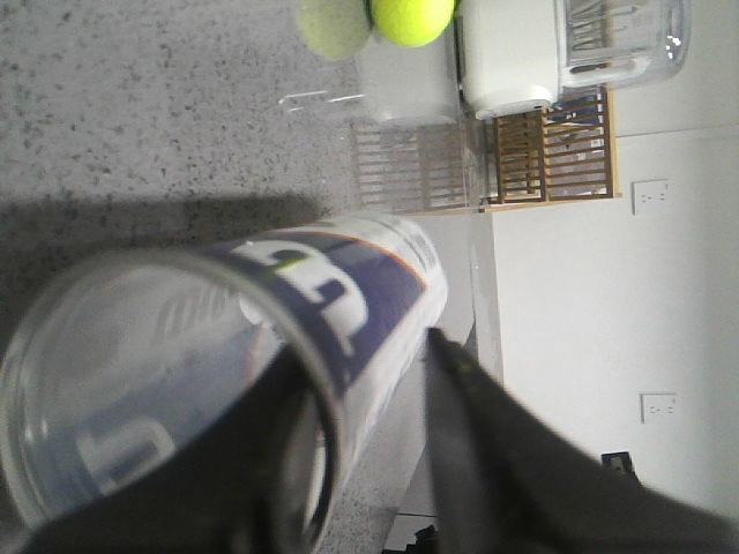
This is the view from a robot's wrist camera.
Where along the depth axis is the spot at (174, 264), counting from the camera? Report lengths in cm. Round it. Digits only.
15
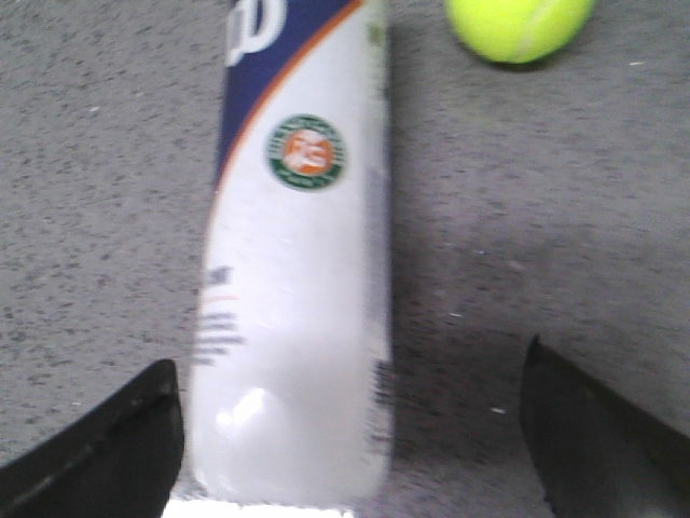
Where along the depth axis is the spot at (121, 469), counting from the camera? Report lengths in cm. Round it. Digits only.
9
